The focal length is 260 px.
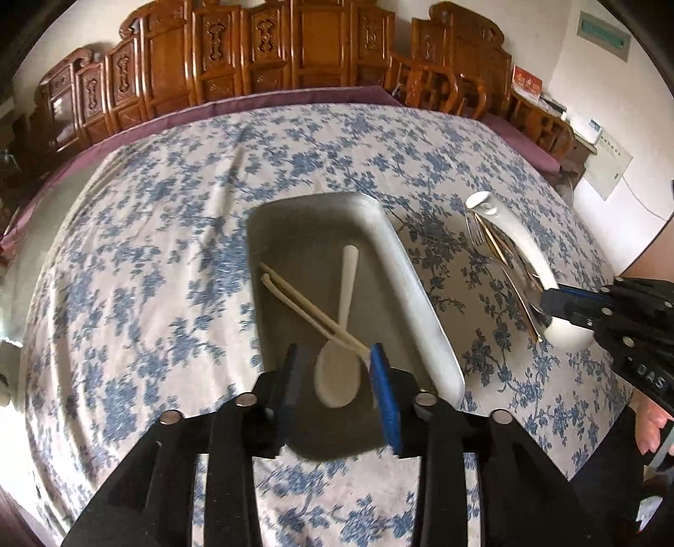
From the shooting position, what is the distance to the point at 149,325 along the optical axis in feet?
0.664

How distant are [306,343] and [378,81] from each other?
4.236ft

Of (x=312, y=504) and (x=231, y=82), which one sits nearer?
(x=312, y=504)

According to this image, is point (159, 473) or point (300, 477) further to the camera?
point (300, 477)

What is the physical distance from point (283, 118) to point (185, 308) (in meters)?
0.434

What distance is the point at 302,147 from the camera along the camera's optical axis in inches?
14.88

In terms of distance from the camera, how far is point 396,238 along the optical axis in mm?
206

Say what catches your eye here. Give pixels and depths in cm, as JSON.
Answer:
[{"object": "white spoon", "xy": [339, 370], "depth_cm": 18.8}]

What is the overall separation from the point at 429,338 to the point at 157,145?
0.602 m

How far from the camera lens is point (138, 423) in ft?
0.500

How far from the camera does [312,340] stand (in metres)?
0.208

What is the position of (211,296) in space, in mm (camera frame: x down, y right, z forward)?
(10, -118, 225)

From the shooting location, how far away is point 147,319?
0.672 feet

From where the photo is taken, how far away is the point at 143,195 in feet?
0.996

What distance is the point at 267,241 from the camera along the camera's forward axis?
237mm

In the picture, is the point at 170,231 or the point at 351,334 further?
the point at 170,231

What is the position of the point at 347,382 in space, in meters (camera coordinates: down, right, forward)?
(0.071, 0.008, 0.183)
